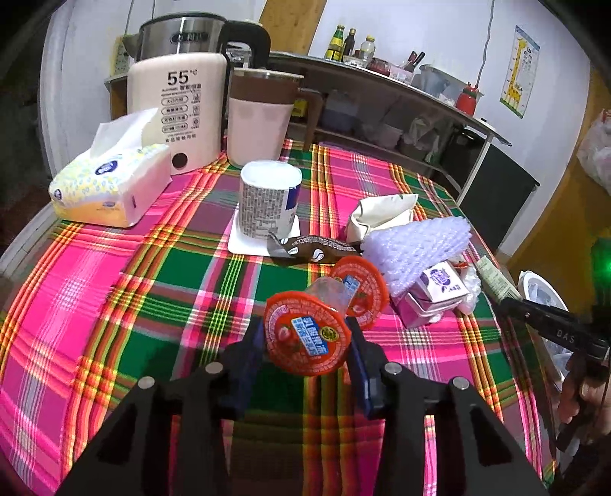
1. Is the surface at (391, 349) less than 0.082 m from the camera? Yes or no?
No.
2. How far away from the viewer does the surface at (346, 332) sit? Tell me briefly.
About 0.097 m from the camera.
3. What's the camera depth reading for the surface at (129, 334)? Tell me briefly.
0.114 m or so.
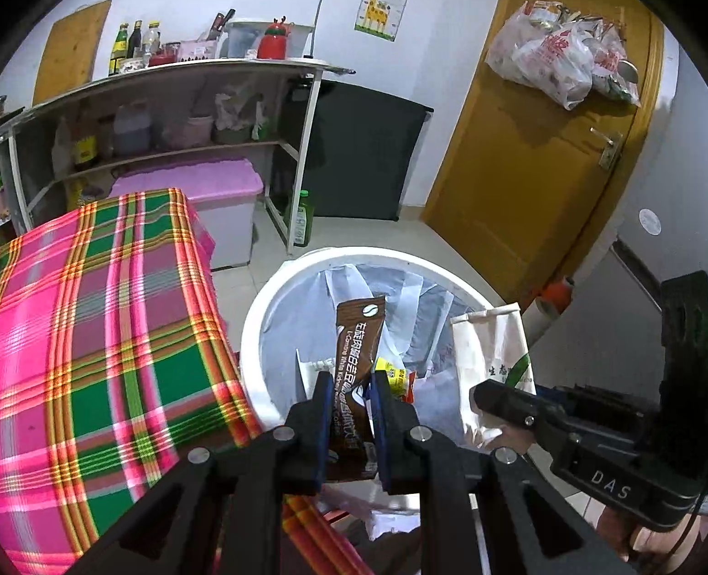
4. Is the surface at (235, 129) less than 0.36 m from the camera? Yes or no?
No.
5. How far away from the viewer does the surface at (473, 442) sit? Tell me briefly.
About 0.133 m from the camera.
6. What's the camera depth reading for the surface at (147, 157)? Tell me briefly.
0.734 m or so.
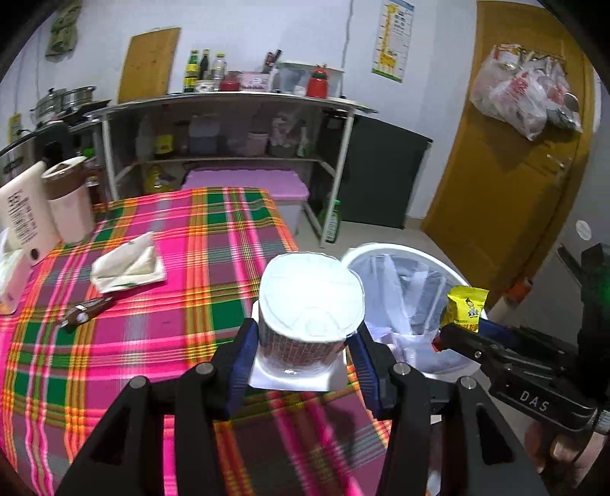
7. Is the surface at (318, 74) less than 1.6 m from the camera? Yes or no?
Yes.
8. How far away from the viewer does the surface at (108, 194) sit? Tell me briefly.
About 0.716 m from the camera.
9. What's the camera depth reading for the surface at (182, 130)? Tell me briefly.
0.932 m or so.
